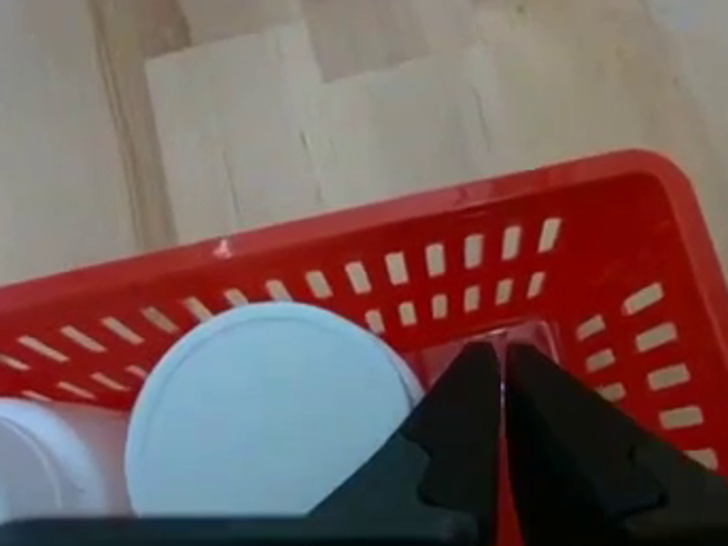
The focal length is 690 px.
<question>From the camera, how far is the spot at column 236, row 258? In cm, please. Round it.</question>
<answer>11 centimetres</answer>
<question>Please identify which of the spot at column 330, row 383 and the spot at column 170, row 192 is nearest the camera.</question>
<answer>The spot at column 330, row 383</answer>
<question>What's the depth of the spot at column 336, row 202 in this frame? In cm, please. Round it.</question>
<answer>17 centimetres</answer>
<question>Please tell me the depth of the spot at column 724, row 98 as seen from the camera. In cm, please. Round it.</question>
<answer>17 centimetres</answer>
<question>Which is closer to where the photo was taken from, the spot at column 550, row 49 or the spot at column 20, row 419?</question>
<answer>The spot at column 20, row 419</answer>
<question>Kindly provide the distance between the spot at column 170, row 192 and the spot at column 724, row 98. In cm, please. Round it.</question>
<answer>14 centimetres</answer>
